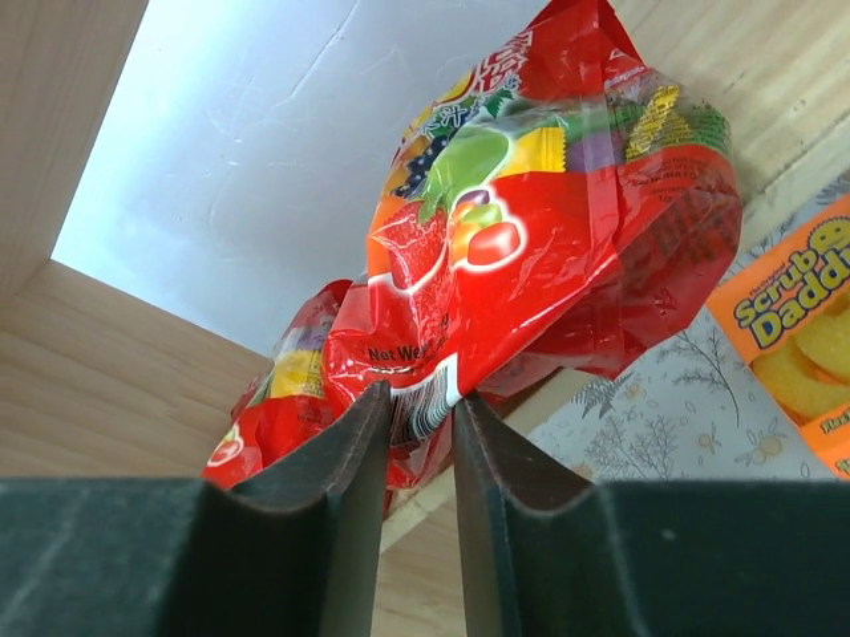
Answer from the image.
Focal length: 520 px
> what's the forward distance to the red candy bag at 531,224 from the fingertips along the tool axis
2.7 centimetres.
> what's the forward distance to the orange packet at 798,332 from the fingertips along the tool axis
10.7 centimetres.
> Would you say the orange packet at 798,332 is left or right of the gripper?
Right.
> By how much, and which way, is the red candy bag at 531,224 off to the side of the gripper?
Right: 2.9 centimetres.
